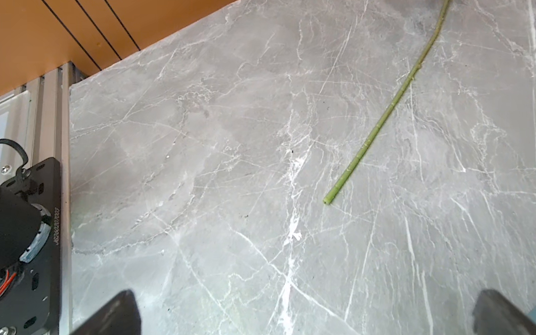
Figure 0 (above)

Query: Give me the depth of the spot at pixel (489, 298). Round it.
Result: Approx. 9cm.
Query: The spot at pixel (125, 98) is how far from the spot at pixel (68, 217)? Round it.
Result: Approx. 17cm.
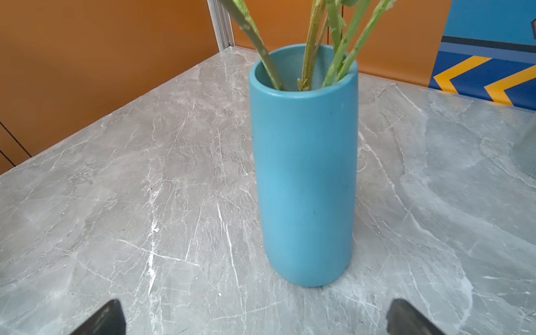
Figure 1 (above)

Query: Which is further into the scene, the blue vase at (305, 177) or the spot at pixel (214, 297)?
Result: The spot at pixel (214, 297).
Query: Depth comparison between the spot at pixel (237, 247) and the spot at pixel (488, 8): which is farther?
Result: The spot at pixel (488, 8).
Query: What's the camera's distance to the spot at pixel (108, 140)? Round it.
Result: Approx. 55cm.
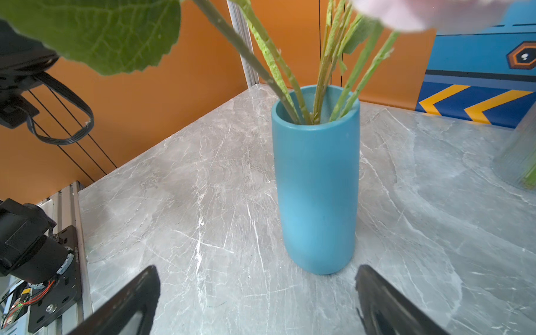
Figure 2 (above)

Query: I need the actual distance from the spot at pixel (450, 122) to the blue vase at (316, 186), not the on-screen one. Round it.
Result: Approx. 45cm.
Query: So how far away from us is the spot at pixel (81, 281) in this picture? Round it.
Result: Approx. 34cm.
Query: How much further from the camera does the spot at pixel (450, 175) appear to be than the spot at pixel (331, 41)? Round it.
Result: Approx. 19cm.
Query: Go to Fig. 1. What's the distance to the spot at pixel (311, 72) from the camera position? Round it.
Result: Approx. 20cm.
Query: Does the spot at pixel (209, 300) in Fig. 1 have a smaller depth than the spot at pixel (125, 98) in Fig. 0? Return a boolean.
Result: True
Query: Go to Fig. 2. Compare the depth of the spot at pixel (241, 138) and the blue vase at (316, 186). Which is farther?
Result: The spot at pixel (241, 138).
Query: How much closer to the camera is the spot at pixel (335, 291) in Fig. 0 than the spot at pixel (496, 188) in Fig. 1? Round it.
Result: 8cm.
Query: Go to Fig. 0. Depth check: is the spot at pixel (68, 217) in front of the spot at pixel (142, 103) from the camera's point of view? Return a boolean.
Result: True
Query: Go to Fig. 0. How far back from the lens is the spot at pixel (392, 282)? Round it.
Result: Approx. 26cm.
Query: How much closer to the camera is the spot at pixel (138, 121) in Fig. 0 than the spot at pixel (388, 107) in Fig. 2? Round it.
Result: 8cm.
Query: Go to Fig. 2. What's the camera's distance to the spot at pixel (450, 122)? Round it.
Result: Approx. 44cm.
